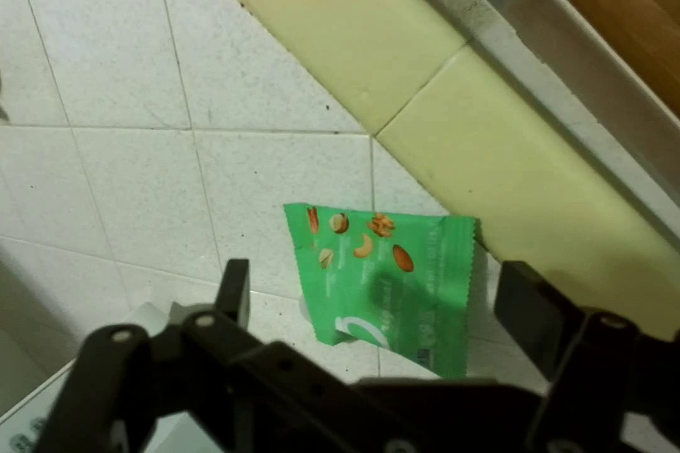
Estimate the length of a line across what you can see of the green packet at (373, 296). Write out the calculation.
Physical size ≈ 6.9 cm
Edge pixels: (370, 343), (381, 212)
Size in pixels = √((381 - 370)² + (343 - 212)²) = 131 px
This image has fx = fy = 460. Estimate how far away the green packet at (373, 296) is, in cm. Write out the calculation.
Depth = focal length × physical size / size in pixels = 460 × 6.9 / 131 = 24.2 cm
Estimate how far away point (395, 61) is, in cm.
19.6
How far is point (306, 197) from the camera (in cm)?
25.5
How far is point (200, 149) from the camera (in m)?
0.28
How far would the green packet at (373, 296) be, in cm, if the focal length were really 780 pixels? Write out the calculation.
Depth = focal length × physical size / size in pixels = 780 × 6.9 / 131 = 41.1 cm
